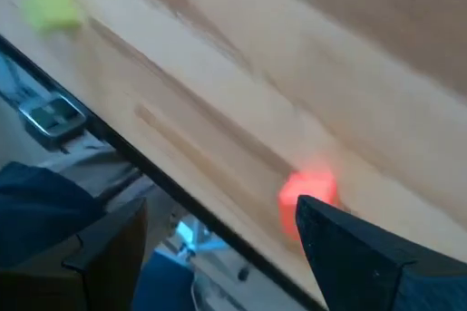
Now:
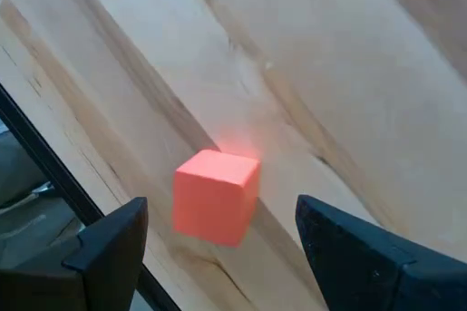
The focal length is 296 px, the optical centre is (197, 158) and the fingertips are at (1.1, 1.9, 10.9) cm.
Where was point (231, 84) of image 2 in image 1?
[301, 132]
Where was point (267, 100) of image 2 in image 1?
[328, 138]
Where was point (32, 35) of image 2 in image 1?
[157, 122]
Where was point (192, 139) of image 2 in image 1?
[282, 171]
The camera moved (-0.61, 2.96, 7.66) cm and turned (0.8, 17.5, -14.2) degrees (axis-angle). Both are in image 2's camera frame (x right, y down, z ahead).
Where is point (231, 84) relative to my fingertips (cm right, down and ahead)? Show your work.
In image 1: (301, 132)
Lens distortion: small
With the camera's turn undone = (301, 132) rotated by (-0.8, -17.5, 14.2) degrees = (210, 151)
Disparity in y = 151 - 84 = 67 px
Pixels from centre = 151 - 158 = -7 px
Depth = (focal length * move down - pixels from centre * move ahead) / disparity = (296 * 2.96 - (-7) * 7.66) / 67 = (876.16 - (-53.62)) / 67 = 929.78 / 67 = 13.9 cm
Right of the camera = (x - centre x) * depth / focal length = (231 - 197) * 13.9 / 296 = 1.6 cm
Down from the camera = (y - centre y) * depth / focal length = (84 - 158) * 13.9 / 296 = -3.5 cm
From the fingertips = (right, down, depth) - fingertips = (1.6, -3.5, 13.9) - (1.1, 1.9, 10.9) = (0.5, -5.4, 3.0) cm
Is that point where the fingertips would close? no
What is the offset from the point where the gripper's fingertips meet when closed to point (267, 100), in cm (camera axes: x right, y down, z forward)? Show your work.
In image 1: (328, 138)
Lens distortion: small
With the camera's turn undone = (328, 138) rotated by (-0.8, -17.5, 14.2) degrees = (231, 163)
Disparity in y = 163 - 100 = 63 px
Pixels from centre = 163 - 158 = 5 px
Depth = (focal length * move down - pixels from centre * move ahead) / disparity = (296 * 2.96 - 5 * 7.66) / 63 = (876.16 - 38.3) / 63 = 837.86 / 63 = 13.3 cm
Right of the camera = (x - centre x) * depth / focal length = (267 - 197) * 13.3 / 296 = 3.1 cm
Down from the camera = (y - centre y) * depth / focal length = (100 - 158) * 13.3 / 296 = -2.6 cm
From the fingertips = (right, down, depth) - fingertips = (3.1, -2.6, 13.3) - (1.1, 1.9, 10.9) = (2.0, -4.5, 2.4) cm
Is that point where the fingertips would close? no
